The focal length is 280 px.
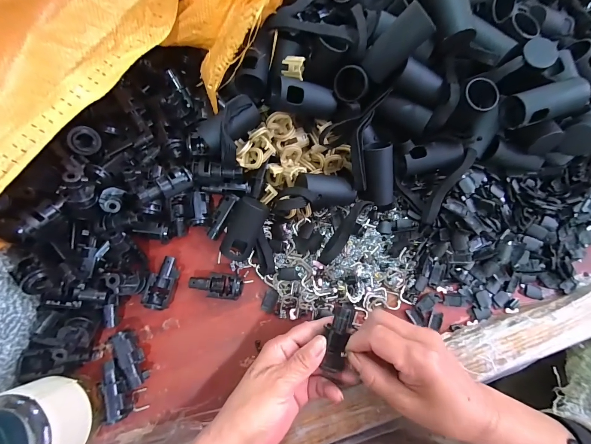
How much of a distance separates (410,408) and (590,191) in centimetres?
30.0

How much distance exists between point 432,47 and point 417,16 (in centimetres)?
4.6

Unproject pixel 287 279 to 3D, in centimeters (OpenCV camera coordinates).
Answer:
(-0.9, 6.1, 29.5)

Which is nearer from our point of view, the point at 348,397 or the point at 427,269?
the point at 348,397

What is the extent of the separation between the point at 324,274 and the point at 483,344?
0.173 metres

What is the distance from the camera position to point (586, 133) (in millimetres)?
270

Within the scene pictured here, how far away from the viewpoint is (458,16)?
0.249 m

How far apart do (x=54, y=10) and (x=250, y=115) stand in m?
0.180

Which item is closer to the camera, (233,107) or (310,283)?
(233,107)

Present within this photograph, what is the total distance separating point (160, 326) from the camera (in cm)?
29.3

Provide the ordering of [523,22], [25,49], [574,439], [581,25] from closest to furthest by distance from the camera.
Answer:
[574,439] → [25,49] → [523,22] → [581,25]

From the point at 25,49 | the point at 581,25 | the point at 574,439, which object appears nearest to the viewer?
the point at 574,439

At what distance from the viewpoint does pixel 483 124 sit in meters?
0.286

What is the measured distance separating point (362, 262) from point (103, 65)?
30.1 centimetres

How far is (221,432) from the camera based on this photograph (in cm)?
20.7

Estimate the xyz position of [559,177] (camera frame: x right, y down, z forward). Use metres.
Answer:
(0.293, -0.049, 0.310)

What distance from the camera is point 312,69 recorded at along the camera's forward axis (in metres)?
0.284

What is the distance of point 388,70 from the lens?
0.863 ft

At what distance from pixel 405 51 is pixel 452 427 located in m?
0.304

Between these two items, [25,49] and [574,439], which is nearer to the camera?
[574,439]

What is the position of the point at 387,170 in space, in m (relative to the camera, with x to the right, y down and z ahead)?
(0.095, -0.053, 0.287)

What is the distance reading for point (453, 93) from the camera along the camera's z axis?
258 millimetres

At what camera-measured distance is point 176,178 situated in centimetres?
27.4
